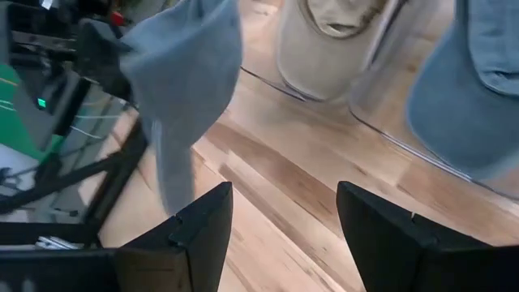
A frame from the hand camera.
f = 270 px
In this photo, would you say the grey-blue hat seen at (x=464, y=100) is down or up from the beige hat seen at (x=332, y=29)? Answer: Down
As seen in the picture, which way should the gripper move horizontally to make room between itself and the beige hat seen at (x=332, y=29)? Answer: Left
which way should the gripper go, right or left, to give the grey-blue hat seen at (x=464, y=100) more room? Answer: Left
